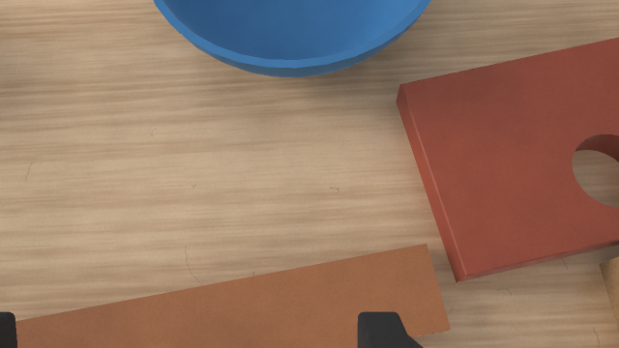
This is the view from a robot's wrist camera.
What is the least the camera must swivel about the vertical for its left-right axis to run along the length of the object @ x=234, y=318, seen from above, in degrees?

10

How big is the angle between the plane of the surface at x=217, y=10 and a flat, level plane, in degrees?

32

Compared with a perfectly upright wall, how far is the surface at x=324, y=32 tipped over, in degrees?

90

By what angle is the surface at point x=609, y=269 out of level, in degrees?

90

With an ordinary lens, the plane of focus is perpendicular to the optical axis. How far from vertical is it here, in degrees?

68

